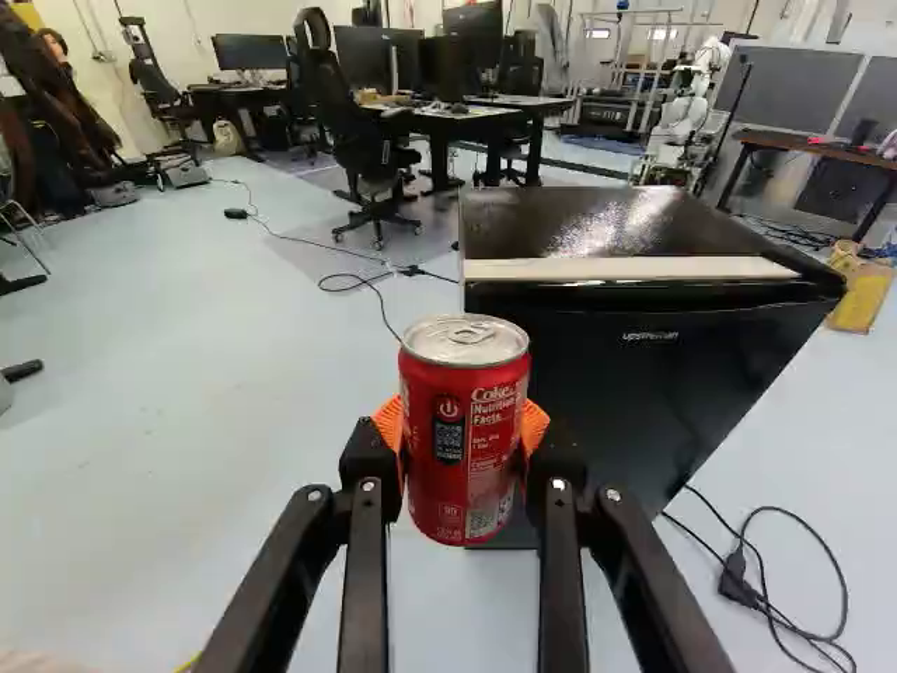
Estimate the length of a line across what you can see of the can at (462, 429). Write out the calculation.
True size ~ 5.4 cm
Opposite edges: (402, 429), (522, 429)
Apparent size = 522 - 402 = 120 px
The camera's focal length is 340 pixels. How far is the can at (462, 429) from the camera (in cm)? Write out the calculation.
Depth = focal length * true size / apparent size = 340 * 5.4 / 120 = 15.3 cm
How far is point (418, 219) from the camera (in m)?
2.72
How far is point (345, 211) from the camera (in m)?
2.85
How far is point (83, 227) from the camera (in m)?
2.63
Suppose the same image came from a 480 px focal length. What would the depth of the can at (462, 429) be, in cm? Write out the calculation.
Depth = focal length * true size / apparent size = 480 * 5.4 / 120 = 21.6 cm
